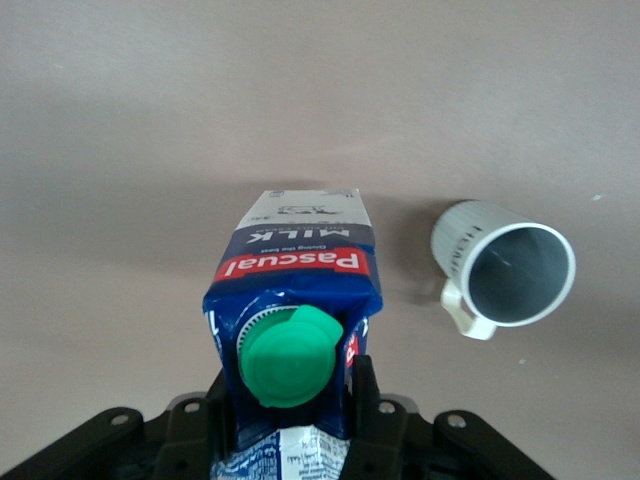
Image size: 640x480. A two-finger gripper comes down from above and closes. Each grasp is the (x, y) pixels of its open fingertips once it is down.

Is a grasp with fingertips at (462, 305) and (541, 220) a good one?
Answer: Yes

